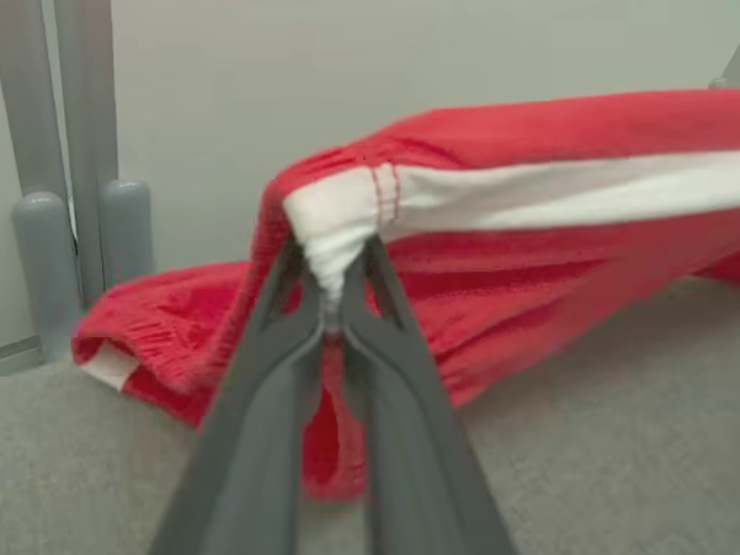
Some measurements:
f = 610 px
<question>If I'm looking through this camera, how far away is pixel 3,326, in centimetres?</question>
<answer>50.6 cm</answer>
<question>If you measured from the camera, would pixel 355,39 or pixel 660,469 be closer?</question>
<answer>Pixel 660,469</answer>
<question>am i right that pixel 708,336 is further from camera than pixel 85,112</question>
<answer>No</answer>
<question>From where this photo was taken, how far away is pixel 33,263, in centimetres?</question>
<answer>48.0 cm</answer>
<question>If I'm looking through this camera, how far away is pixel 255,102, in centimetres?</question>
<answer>49.0 cm</answer>
